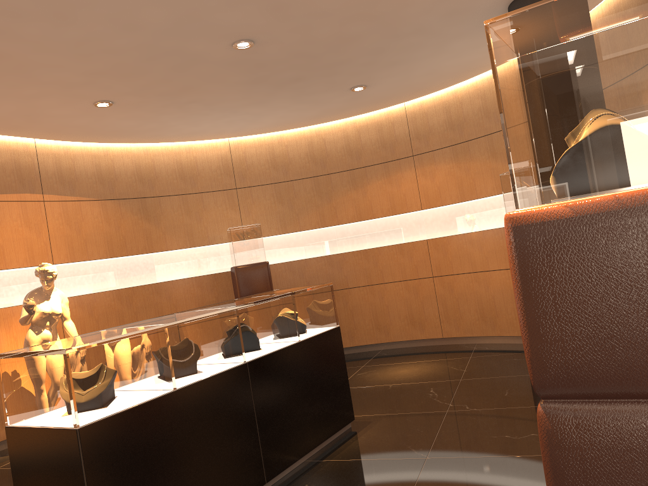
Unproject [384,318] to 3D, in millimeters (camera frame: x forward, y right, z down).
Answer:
(7906, 851, 1065)

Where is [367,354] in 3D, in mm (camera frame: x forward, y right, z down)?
(7789, 610, 1550)

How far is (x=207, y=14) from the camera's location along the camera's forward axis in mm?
4046

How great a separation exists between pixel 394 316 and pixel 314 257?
1406 millimetres

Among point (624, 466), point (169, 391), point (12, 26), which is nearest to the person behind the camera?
point (624, 466)

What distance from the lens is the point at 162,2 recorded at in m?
3.77

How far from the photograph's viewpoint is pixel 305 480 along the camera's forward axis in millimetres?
3736

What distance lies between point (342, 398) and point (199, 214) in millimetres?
4101

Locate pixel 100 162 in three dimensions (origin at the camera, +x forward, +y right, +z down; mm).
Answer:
(7175, -2852, -1024)

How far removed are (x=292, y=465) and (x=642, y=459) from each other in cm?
303

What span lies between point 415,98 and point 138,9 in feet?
14.3

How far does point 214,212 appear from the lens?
7916 millimetres

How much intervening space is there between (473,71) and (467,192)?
1.49 meters

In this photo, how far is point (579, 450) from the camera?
137cm

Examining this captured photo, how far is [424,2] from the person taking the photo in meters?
4.44

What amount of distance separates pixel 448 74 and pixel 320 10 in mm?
2731

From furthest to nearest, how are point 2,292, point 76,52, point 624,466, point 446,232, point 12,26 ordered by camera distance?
point 446,232, point 2,292, point 76,52, point 12,26, point 624,466

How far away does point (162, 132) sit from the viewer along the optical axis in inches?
279

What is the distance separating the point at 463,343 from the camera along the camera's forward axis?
7.46 meters

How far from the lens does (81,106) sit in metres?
5.60

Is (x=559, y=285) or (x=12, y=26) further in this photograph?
(x=12, y=26)

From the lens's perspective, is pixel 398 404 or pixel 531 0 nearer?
pixel 531 0

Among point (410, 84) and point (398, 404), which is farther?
point (410, 84)
